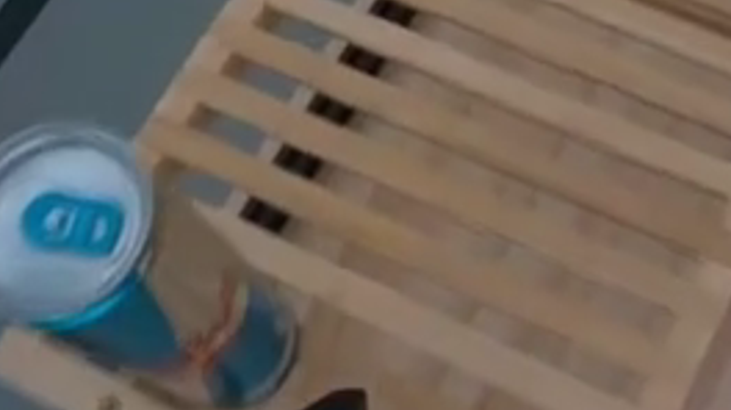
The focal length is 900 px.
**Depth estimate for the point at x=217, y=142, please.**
Close to 15.6in.

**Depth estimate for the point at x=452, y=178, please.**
Close to 14.5in.

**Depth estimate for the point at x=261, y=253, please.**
Close to 14.6in.

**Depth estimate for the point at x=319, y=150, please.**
Close to 15.0in.

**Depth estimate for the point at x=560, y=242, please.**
Close to 13.6in.

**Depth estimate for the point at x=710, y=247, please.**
Close to 13.1in.

